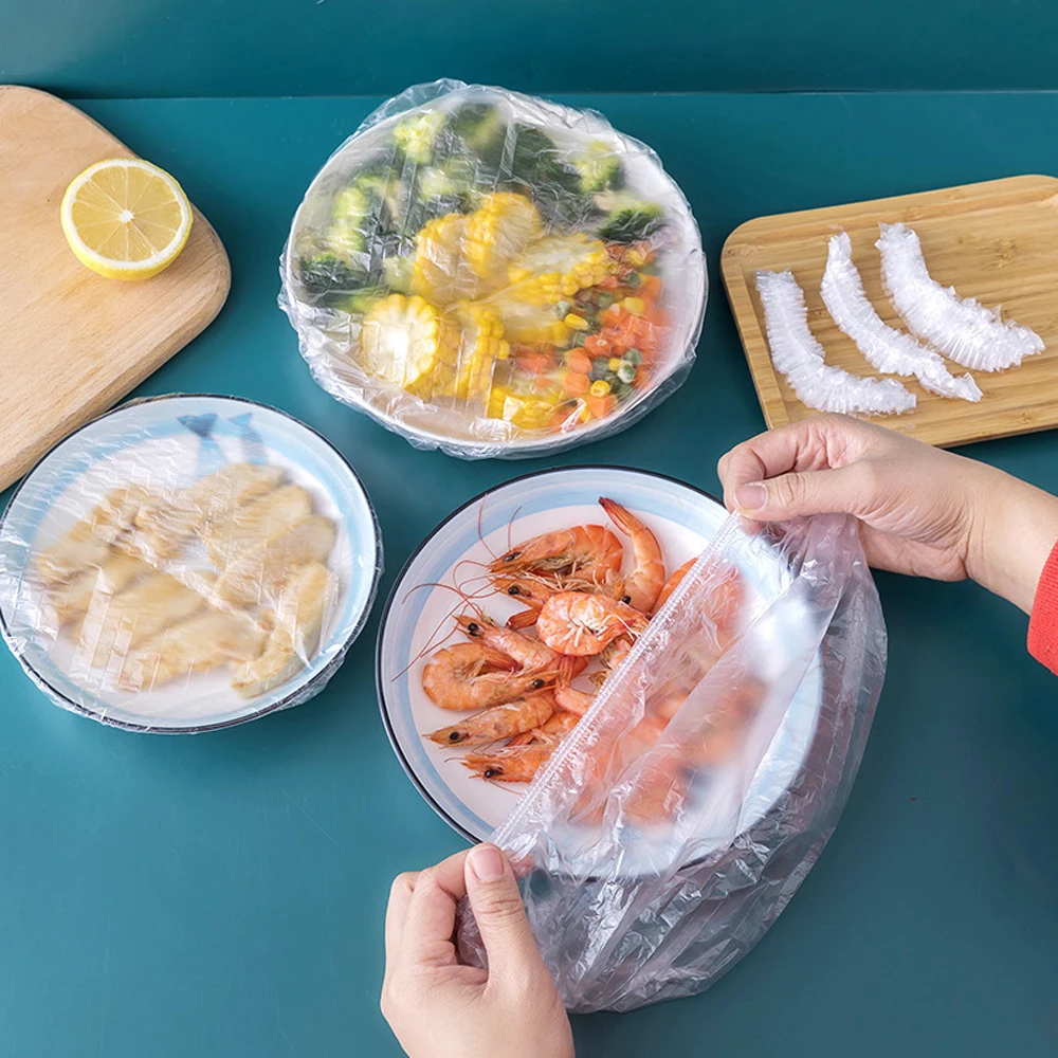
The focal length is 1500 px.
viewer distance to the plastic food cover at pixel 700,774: 64 cm.
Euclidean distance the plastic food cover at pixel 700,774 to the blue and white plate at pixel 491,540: 15 cm.
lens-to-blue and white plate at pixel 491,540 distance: 71 cm.
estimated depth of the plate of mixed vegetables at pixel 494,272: 74 cm.
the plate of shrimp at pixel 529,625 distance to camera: 71 cm.
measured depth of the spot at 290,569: 70 cm.
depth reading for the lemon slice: 75 cm.
